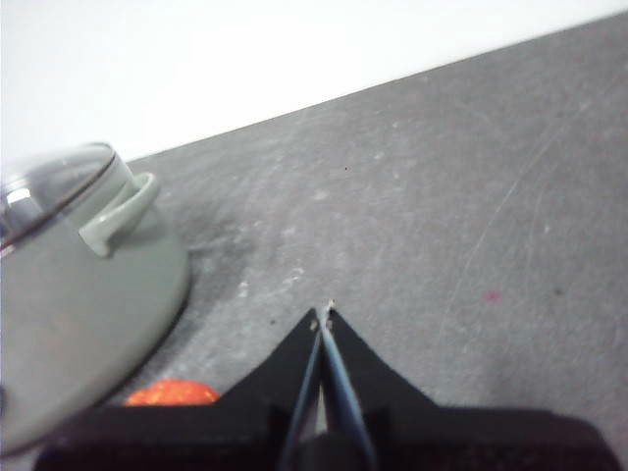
What is the separation between the fingertips and the pumpkin at column 174, row 393? Give it in inches.
=> 5.7 inches.
